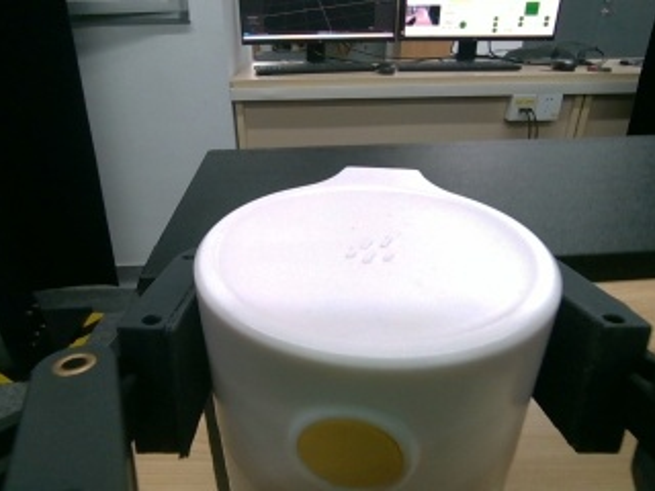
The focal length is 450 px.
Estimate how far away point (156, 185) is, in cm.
148.0
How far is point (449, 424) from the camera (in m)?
0.062
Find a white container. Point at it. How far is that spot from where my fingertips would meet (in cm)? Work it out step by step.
Where the fingertips would meet: at (349, 275), depth ≈ 11.4 cm
White container: at (379, 287), depth ≈ 6.9 cm
Ahead = object depth - fingertip depth = 6.9 - 11.4 = -4.5 cm
Right of the fingertips ≈ 0.1 cm
Down from the fingertips ≈ -0.1 cm
Total distance = √(ahead² + right² + down²) = √((-4.5)² + 0.1² + (-0.1)²) = 4.5 cm
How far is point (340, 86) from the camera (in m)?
1.383
